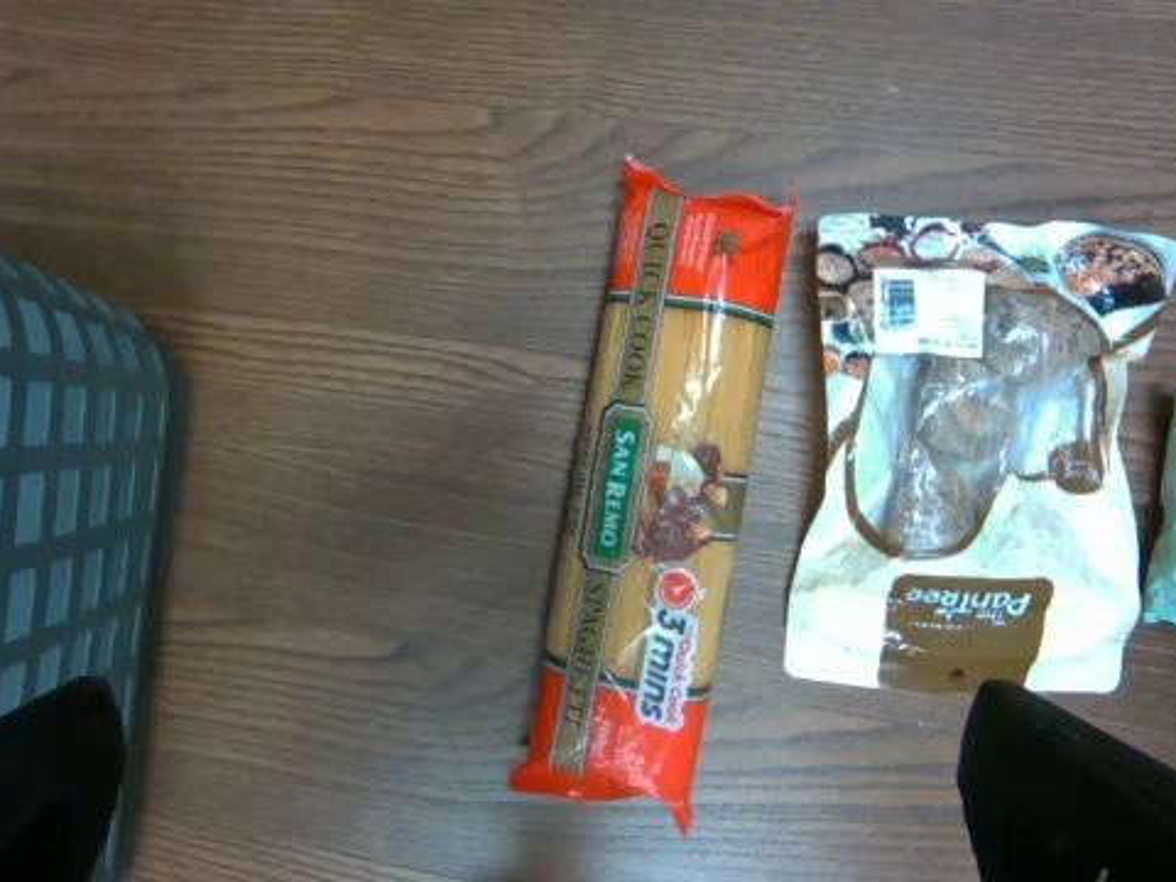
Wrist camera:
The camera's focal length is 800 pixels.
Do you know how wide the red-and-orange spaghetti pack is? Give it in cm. 8.0 centimetres
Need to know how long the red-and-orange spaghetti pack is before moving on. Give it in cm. 28.7 centimetres
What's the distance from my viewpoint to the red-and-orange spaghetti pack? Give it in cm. 36.8 centimetres
